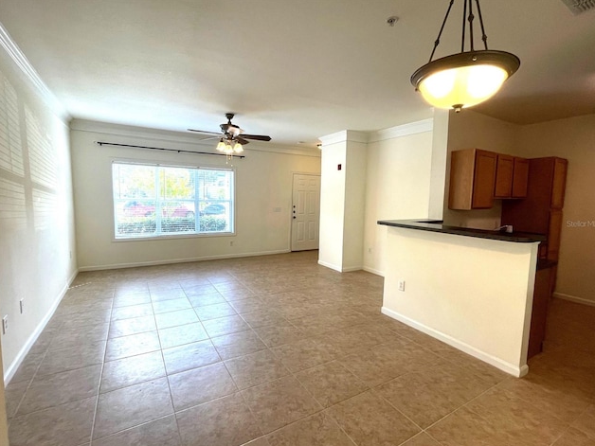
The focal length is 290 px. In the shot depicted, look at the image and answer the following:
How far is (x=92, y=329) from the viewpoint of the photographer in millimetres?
3045

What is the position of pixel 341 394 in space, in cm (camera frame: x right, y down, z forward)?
(32, 123, 208)

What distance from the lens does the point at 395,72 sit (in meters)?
2.71

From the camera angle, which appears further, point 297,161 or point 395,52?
point 297,161

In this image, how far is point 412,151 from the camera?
4.62 metres

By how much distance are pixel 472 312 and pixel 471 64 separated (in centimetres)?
223

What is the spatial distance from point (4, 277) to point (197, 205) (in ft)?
13.1

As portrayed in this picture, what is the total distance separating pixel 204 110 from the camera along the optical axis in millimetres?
4036

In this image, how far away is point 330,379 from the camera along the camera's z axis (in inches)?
88.6

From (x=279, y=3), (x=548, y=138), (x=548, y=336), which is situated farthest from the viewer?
(x=548, y=138)

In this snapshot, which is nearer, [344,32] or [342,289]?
[344,32]

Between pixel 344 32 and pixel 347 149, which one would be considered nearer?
pixel 344 32

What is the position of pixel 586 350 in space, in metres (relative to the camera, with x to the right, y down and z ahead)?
(2.76, 1.22, 2.74)

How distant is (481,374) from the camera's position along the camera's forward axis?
2348 millimetres

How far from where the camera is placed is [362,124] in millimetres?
4667

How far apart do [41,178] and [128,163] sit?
2229mm

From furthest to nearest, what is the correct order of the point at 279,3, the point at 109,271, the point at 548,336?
the point at 109,271, the point at 548,336, the point at 279,3

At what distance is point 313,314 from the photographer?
136 inches

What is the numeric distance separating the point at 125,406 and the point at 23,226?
6.36 feet

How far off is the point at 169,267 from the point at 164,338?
9.79ft

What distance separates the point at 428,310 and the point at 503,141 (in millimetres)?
3064

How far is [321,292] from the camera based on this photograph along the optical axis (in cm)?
428

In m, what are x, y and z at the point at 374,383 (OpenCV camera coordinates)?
(0.59, 1.22, 2.20)
